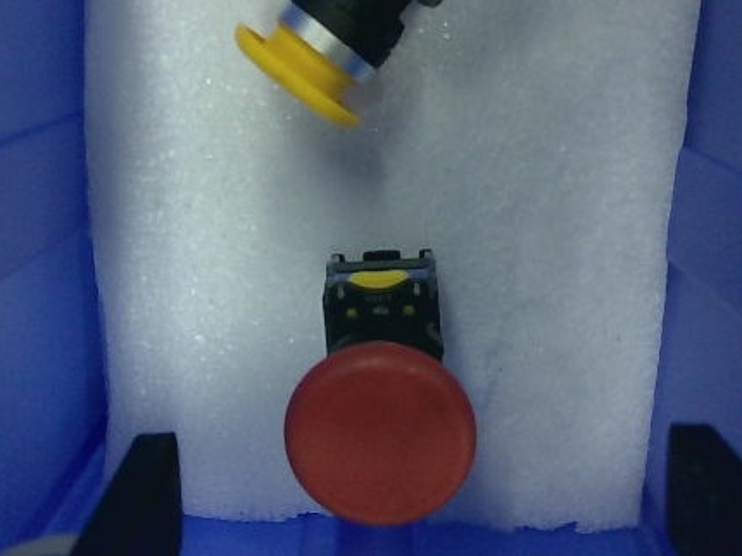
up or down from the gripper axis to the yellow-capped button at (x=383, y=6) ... up
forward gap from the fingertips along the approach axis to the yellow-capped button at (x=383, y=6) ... 4.2cm
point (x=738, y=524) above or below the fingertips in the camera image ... below
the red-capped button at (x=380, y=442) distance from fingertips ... 0.9cm
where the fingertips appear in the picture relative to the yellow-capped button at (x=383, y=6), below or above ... below
